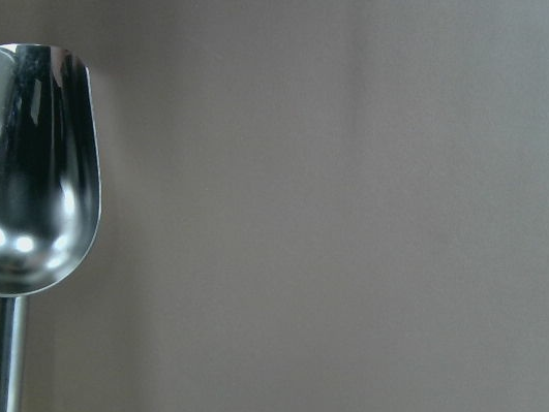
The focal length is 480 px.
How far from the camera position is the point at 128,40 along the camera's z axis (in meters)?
0.287

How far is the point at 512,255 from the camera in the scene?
337mm

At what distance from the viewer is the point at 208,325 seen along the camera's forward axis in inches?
12.73

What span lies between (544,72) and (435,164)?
9.2cm

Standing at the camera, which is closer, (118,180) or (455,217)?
(118,180)

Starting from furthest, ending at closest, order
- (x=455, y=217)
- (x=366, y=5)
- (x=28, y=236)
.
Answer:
1. (x=455, y=217)
2. (x=366, y=5)
3. (x=28, y=236)

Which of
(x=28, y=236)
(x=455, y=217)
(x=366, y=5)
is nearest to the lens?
(x=28, y=236)

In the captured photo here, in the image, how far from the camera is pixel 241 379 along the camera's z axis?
13.07 inches

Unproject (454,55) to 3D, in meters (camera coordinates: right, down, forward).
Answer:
(0.116, -0.097, 0.309)

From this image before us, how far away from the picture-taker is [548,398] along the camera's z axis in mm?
359

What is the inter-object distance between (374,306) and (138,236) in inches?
6.57

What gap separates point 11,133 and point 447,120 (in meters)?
0.268

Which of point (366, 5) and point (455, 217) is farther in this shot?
point (455, 217)

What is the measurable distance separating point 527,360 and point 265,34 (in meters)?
0.294

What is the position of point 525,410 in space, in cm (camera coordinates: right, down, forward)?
(18.4, 15.0, 35.9)

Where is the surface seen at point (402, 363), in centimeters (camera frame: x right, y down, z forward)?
(9.0, 11.2, 34.3)

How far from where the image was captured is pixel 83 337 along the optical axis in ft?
1.037

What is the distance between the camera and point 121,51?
0.945 feet

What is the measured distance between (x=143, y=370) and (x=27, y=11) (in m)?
0.240

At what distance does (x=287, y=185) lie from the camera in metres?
0.313

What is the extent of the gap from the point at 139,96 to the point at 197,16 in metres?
0.061

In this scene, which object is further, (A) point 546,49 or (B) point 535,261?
(B) point 535,261

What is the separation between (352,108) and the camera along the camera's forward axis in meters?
0.308
